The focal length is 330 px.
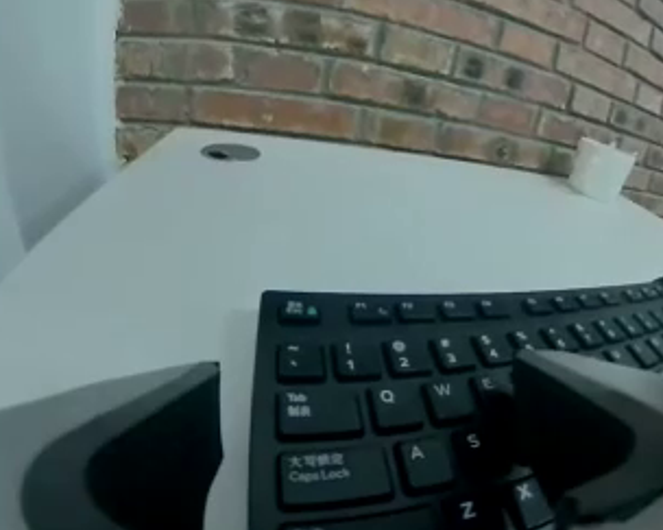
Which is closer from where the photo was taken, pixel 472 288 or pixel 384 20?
pixel 472 288

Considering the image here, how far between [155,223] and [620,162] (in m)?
0.621

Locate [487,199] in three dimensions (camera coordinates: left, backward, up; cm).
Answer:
(-18.3, -35.6, 7.4)

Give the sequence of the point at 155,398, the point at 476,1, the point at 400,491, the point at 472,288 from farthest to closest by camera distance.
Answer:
the point at 476,1
the point at 472,288
the point at 400,491
the point at 155,398

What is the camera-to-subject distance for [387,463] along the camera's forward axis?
9.0 centimetres

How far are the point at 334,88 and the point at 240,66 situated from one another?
0.129m

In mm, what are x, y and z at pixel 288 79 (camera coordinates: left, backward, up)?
(61, -395, 244)

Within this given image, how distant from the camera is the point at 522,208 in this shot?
35.3 centimetres

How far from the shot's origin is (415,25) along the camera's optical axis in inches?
14.34

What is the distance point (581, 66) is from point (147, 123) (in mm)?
701

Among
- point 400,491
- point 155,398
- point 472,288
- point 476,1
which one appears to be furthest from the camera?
point 476,1

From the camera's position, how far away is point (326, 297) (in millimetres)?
143

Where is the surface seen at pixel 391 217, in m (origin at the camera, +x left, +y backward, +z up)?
(-0.052, -0.280, 0.041)

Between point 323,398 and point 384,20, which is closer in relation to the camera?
point 323,398

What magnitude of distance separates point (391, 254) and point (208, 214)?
138mm

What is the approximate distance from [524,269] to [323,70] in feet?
1.142

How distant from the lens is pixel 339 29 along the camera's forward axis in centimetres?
36.2

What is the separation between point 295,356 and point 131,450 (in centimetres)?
6.4

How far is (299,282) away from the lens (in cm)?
19.2

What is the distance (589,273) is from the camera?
0.244 meters

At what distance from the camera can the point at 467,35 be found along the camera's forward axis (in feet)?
1.234

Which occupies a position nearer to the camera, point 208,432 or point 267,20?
point 208,432

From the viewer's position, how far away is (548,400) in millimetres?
62
